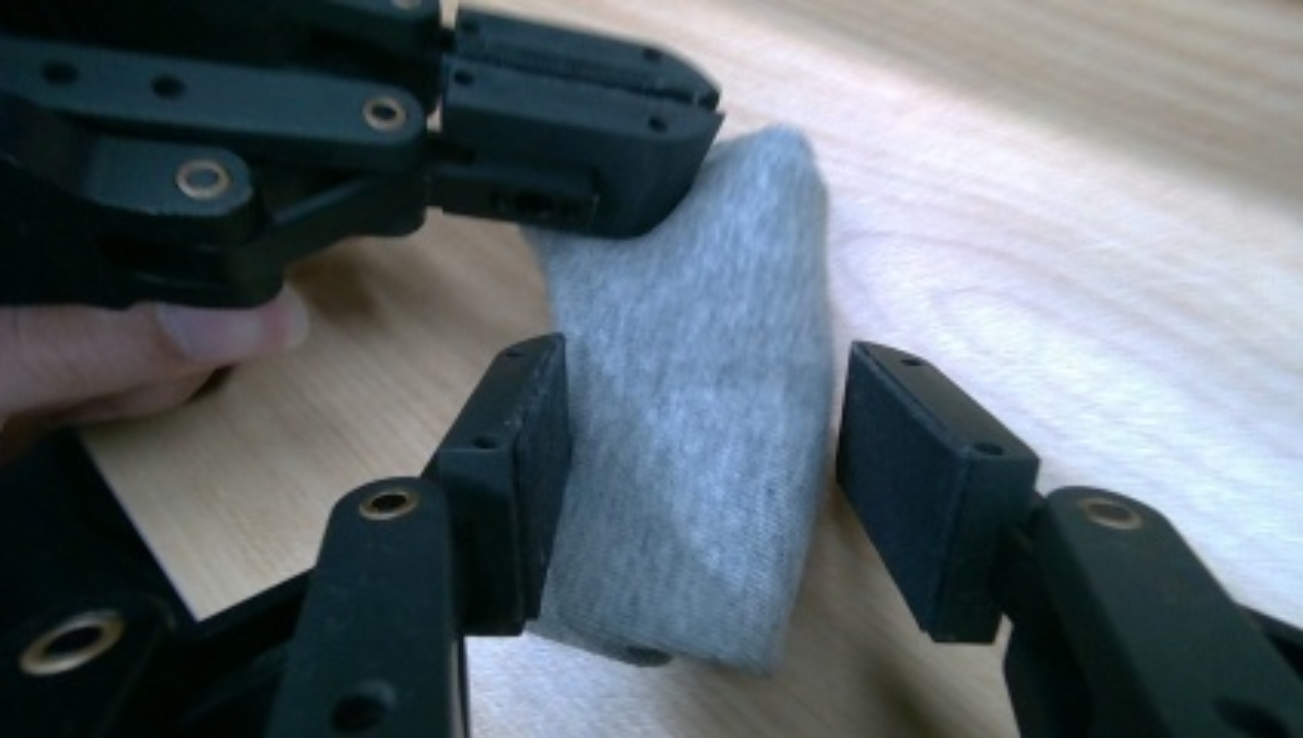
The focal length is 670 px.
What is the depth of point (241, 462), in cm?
14.7
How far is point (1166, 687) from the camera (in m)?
0.044
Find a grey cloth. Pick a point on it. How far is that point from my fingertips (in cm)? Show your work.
Where the fingertips would meet: pixel (703, 407), depth ≈ 11.2 cm
Grey cloth: pixel (689, 305), depth ≈ 9.6 cm
Forward = object depth - fingertip depth = 9.6 - 11.2 = -1.6 cm
Right of the fingertips ≈ -0.3 cm
Down from the fingertips ≈ -1.6 cm
Straight-line distance = √(forward² + right² + down²) = √((-1.6)² + (-0.3)² + (-1.6)²) = 2.3 cm
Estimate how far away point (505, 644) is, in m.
0.118
